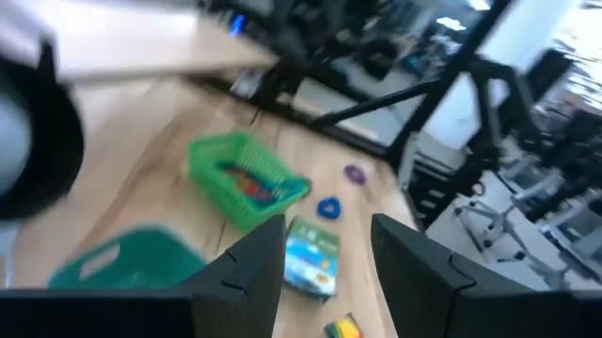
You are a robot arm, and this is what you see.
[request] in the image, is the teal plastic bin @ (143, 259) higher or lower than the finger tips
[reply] Lower
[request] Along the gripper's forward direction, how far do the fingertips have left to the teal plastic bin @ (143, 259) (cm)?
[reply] 14.1 cm
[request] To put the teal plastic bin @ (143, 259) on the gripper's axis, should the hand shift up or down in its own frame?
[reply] Down
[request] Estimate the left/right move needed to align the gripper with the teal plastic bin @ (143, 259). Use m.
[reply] Left: 0.161 m
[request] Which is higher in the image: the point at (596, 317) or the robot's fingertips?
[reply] The robot's fingertips
